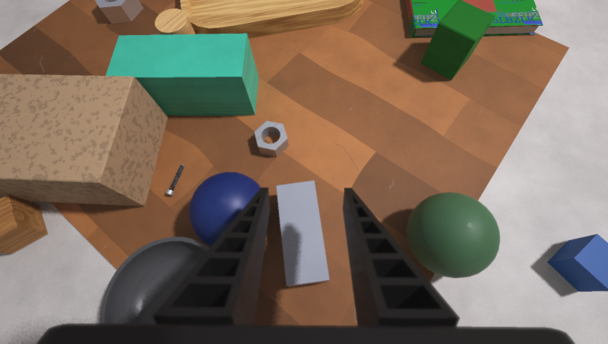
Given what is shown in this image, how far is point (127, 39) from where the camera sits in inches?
9.97

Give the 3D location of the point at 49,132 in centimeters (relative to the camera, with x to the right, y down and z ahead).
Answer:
(-18.0, -2.8, 21.7)

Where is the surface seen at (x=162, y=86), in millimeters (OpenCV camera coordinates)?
(-114, -69, 247)

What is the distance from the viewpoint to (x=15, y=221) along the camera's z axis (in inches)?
8.93

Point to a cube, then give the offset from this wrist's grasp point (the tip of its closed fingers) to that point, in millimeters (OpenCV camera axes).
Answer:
[583,263], offset (184, 46, 30)

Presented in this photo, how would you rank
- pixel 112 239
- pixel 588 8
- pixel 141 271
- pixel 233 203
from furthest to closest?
pixel 588 8, pixel 112 239, pixel 141 271, pixel 233 203

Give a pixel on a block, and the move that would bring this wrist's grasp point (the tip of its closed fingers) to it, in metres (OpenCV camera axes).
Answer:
(302, 234), offset (-0.003, 0.030, 0.047)

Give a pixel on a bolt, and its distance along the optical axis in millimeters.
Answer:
(175, 181), 258 millimeters

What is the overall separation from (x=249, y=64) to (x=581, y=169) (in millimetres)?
290

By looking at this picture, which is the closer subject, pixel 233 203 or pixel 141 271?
pixel 233 203

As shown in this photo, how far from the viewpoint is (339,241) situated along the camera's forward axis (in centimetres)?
23.8

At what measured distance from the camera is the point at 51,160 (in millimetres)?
208

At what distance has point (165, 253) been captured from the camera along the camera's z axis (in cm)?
22.6

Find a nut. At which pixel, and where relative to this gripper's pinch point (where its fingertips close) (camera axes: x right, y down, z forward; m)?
[267, 132], offset (-0.033, -0.050, 0.097)

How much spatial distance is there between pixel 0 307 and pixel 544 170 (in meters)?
0.444

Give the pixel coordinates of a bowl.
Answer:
(148, 279)

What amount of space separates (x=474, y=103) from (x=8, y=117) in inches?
14.75

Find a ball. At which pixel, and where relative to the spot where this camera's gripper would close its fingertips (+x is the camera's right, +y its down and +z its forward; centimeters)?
[219,203], offset (-5.5, 0.5, 2.3)

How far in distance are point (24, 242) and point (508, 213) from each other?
38.6cm

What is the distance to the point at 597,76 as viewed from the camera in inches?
11.31

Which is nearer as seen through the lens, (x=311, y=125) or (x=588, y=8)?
(x=311, y=125)

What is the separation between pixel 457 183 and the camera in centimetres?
25.1

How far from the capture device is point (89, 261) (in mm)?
243
